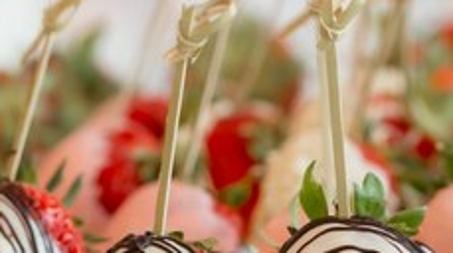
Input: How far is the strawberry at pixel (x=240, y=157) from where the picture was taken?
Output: The depth is 609 mm.
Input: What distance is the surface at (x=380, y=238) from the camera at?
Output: 495 mm from the camera.
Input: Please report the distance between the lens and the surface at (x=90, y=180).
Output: Somewhere near 582 mm.
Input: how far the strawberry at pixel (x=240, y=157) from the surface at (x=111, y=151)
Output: Around 35 mm.
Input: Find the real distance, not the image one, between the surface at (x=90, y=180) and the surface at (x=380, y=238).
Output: roughly 107 mm
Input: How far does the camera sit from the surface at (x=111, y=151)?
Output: Close to 592 mm.
